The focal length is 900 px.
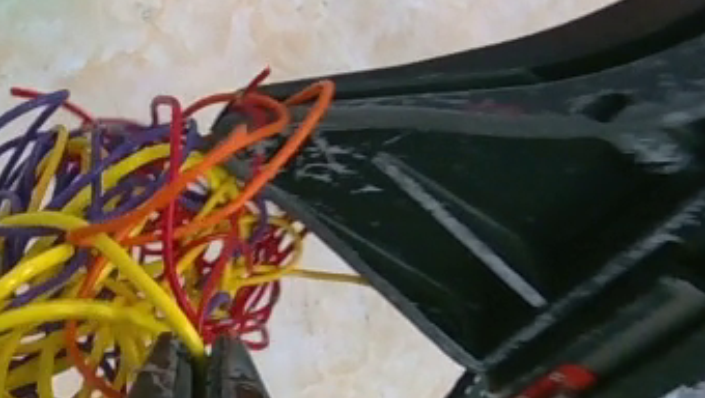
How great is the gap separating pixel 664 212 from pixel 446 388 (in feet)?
1.151

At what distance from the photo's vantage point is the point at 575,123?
0.175 meters

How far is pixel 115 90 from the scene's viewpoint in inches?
16.97

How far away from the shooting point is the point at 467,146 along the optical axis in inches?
7.48

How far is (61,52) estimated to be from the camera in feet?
1.370

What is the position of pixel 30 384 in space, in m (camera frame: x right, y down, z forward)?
(-0.060, 0.035, 0.160)

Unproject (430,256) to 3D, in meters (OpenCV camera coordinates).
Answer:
(0.017, 0.013, 0.207)

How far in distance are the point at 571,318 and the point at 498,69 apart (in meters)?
0.053

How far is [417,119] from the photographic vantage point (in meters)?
0.185

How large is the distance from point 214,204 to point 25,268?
42 millimetres

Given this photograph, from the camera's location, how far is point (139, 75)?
442 millimetres

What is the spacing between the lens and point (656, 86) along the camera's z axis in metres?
0.174

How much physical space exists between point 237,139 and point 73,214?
0.038 metres

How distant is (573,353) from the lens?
0.191 meters

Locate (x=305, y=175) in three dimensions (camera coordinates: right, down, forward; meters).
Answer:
(-0.011, -0.005, 0.197)

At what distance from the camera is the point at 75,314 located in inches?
5.83
